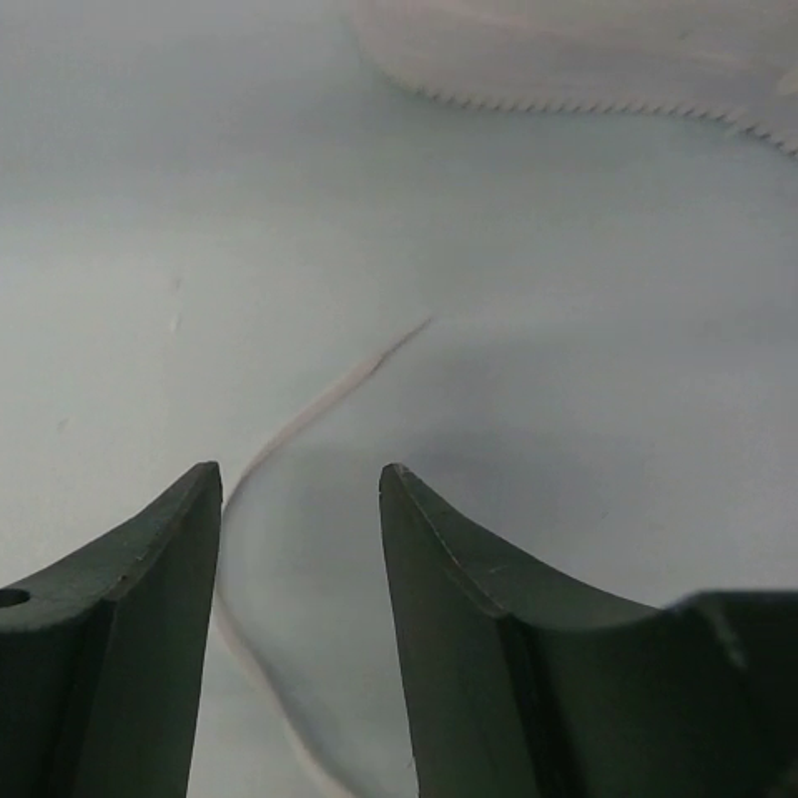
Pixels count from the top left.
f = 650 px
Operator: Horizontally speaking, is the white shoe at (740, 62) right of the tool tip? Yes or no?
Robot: Yes
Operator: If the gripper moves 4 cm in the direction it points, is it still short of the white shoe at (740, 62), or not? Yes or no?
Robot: Yes
